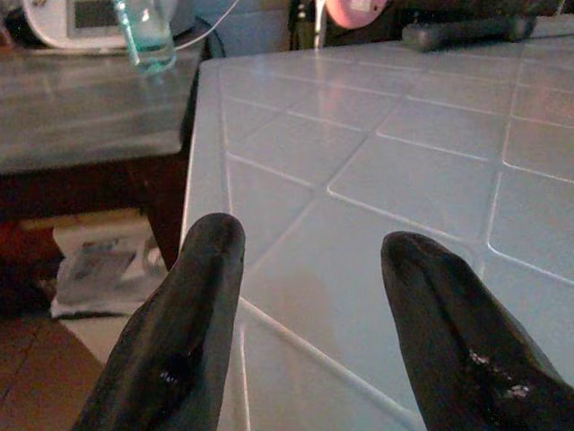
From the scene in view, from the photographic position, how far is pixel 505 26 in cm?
56.3

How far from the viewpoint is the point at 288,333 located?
0.15 meters

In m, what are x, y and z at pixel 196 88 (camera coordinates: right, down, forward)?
(-0.127, -0.172, 0.505)

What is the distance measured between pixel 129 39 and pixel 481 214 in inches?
20.20

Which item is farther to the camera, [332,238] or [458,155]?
[458,155]

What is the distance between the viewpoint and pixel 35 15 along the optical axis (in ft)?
2.13

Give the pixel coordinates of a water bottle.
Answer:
[148,37]

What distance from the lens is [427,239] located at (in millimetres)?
94

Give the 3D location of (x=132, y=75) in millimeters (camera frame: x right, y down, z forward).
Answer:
(-238, -208, 552)

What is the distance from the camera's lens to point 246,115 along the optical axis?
0.38m

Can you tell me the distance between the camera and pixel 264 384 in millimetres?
136

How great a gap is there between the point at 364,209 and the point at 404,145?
98 mm

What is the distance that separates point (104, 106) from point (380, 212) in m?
0.38

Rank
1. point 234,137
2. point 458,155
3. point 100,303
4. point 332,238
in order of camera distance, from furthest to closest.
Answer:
point 100,303, point 234,137, point 458,155, point 332,238

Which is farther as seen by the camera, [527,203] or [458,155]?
[458,155]

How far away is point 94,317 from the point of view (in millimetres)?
800

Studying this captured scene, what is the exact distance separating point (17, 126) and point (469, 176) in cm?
46.4

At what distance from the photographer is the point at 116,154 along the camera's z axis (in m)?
0.35
